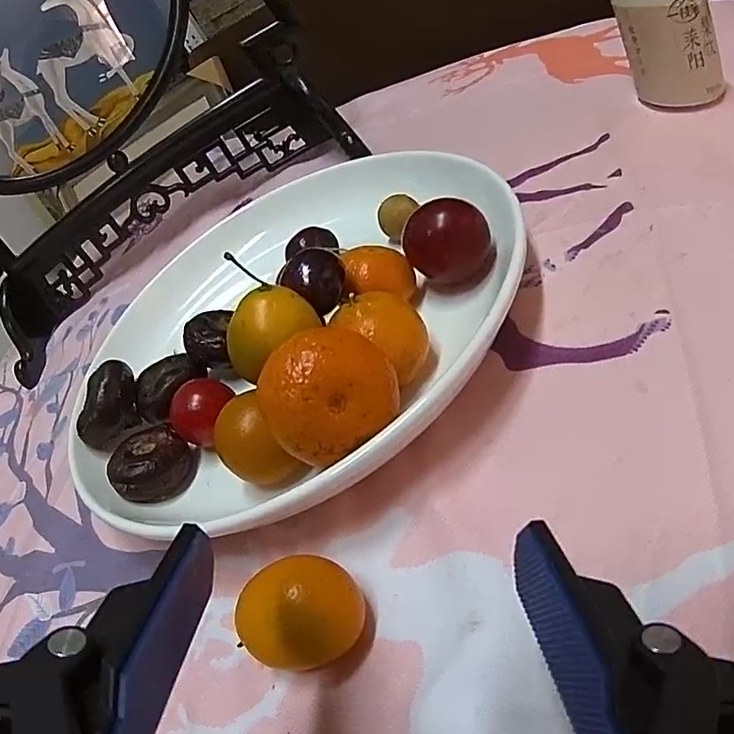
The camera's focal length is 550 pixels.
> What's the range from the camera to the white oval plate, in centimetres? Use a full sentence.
The white oval plate has a depth from the camera of 33.1 cm.
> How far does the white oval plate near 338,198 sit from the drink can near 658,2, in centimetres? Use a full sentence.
Going straight from the drink can near 658,2 to the white oval plate near 338,198 covers 24.1 cm.
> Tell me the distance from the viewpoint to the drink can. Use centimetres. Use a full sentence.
The picture puts the drink can at a depth of 22.4 cm.
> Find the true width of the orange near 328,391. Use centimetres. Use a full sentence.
To fit around the orange near 328,391, the fingers should spread 4.3 cm.
